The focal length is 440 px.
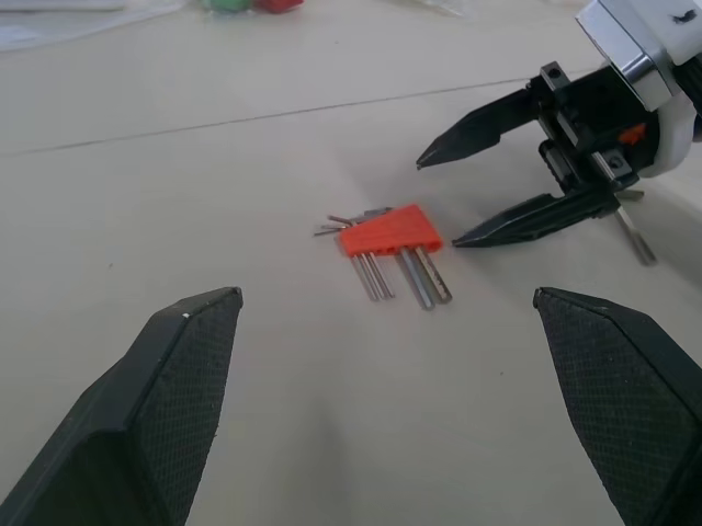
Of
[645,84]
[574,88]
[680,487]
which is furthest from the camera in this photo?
[574,88]

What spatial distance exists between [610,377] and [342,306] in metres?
0.124

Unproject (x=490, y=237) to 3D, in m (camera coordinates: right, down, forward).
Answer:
(0.069, -0.014, 0.216)

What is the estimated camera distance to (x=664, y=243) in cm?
24.4

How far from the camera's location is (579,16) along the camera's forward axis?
6.93 inches

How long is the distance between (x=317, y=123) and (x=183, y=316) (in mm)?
246

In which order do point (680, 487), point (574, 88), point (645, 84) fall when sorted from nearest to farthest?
point (680, 487)
point (645, 84)
point (574, 88)

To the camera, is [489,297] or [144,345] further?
[489,297]

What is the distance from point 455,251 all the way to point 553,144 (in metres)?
0.079

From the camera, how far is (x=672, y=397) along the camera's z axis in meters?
0.060

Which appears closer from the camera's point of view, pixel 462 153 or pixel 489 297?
pixel 489 297

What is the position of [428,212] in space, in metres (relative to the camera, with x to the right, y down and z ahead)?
(0.042, -0.030, 0.243)

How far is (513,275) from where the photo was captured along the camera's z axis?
0.690 ft

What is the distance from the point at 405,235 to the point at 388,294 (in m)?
0.040

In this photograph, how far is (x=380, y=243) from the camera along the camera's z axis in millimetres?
217

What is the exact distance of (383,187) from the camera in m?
0.253

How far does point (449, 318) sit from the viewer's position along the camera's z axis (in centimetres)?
18.8

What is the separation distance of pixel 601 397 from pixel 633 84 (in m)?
0.142

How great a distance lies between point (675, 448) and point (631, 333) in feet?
0.060

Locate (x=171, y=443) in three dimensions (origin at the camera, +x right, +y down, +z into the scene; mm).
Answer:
(-28, 27, 65)

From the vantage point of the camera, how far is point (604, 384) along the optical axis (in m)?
0.076

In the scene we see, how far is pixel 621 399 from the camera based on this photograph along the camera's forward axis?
0.234ft
